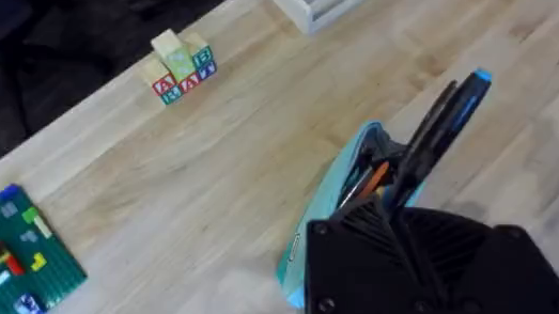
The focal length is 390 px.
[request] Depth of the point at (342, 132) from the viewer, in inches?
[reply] 21.2 inches from the camera.
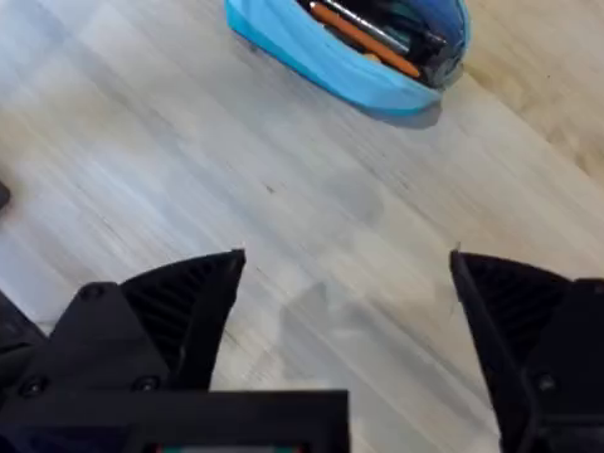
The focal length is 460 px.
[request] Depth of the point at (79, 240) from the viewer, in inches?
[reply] 18.0 inches from the camera.
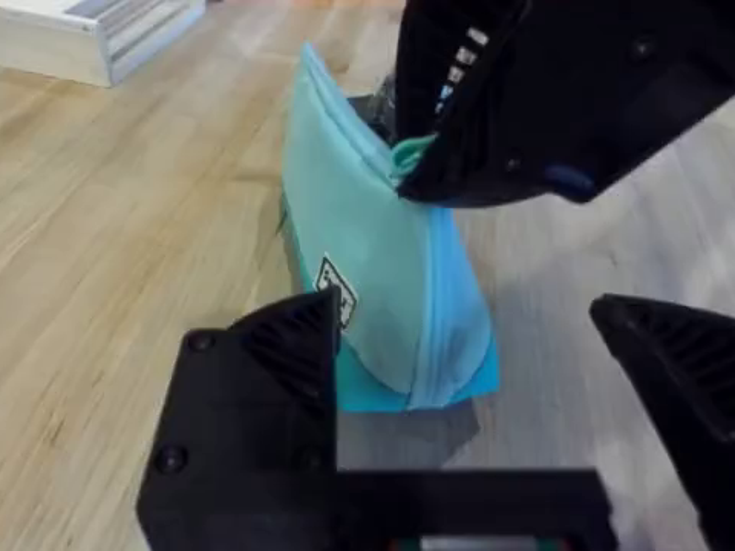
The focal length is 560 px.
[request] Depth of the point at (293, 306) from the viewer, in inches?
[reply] 6.9 inches from the camera.
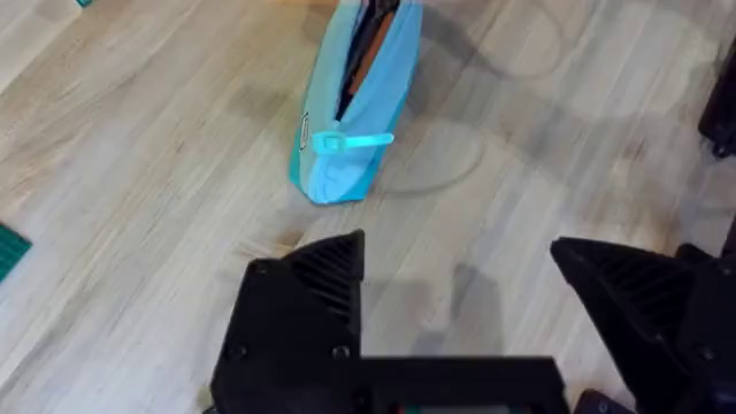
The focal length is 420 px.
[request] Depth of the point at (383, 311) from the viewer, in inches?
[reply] 14.9 inches from the camera.
